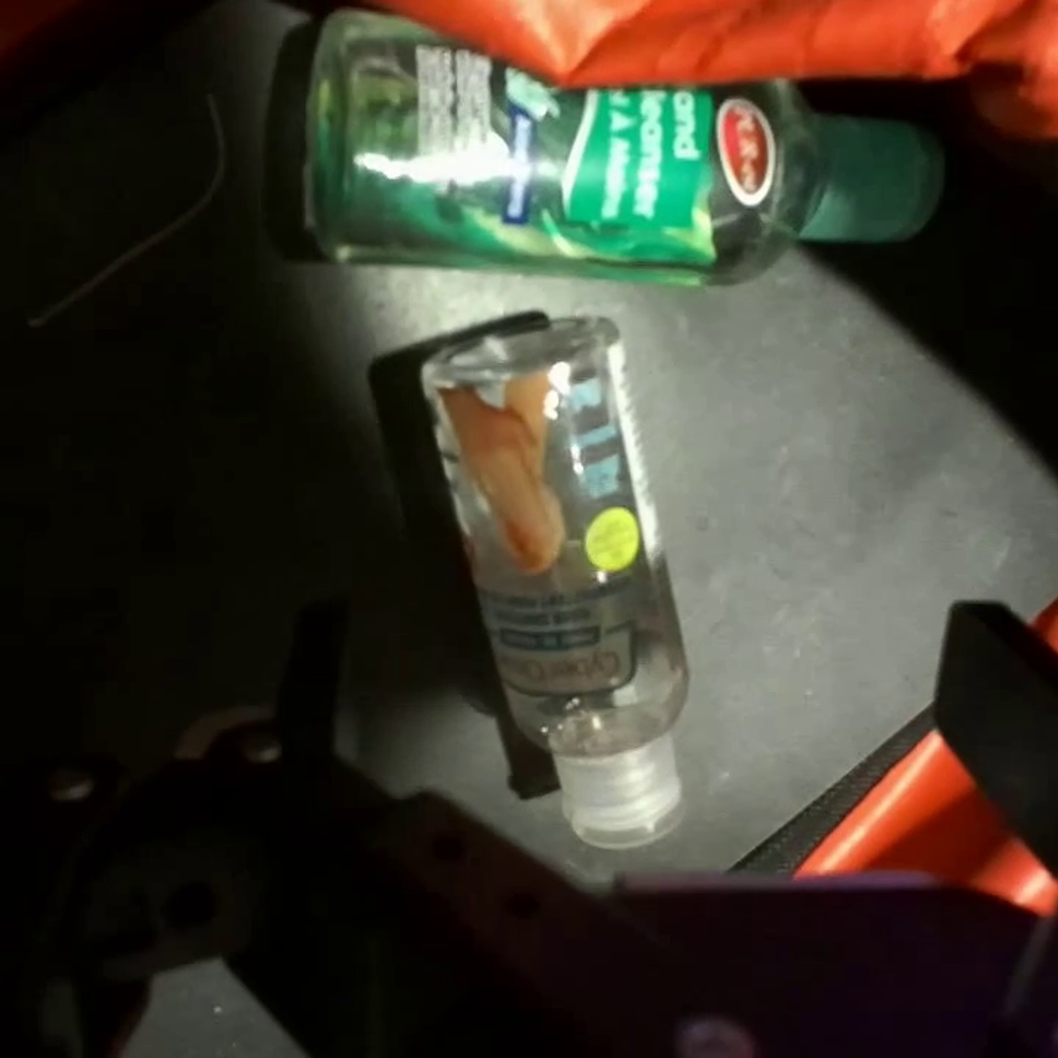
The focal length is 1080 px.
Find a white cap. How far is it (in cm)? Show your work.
Location: (619, 788)
Edge pixels: (565, 807), (680, 784)
Apparent span = √((680 − 565)² + (807 − 784)²) = 117 px
Actual span ≈ 2.2 cm
Depth = focal length × actual span / apparent span = 1080 × 2.2 / 117 = 20.3 cm
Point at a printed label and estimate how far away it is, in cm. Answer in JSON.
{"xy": [744, 130], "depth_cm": 18.2}
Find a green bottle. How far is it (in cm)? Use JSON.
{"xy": [482, 171], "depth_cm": 16.9}
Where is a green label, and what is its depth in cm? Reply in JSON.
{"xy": [632, 174], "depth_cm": 17.6}
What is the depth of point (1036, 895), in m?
0.242
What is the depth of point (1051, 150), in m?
0.152
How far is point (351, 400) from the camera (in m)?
0.198
